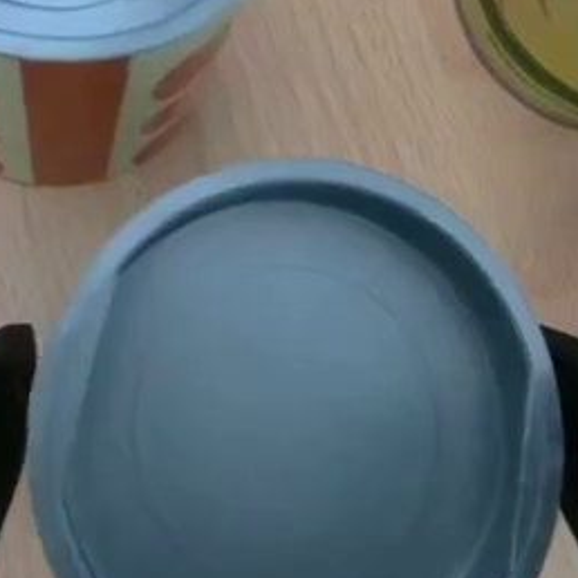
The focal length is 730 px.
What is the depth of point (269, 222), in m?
0.093
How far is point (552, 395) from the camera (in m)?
0.091
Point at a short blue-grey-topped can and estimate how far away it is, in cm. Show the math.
Location: (294, 437)
Endpoints: (34, 393), (554, 393)
Size in pixels = 554 - 34 = 520 px
Real size ≈ 6.4 cm
Depth = focal length · real size / size in pixels = 730 · 6.4 / 520 = 9.0 cm
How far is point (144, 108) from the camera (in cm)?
11.1
